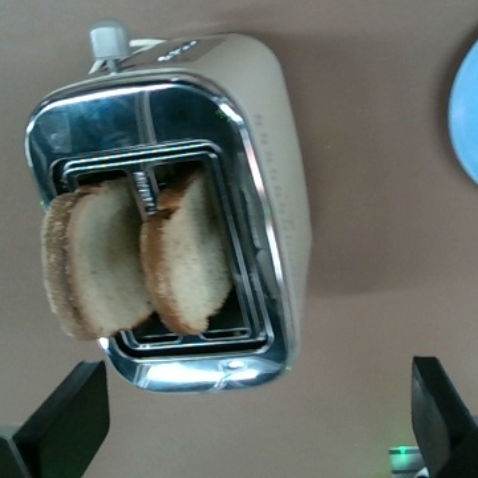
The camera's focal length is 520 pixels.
If a tool sits on the right side of the toaster in the camera's view and pushes it sideways, will the toaster move away from the gripper?
Answer: Yes
From the viewpoint of someone looking back toward the camera, is the toaster on their right or left?
Answer: Right
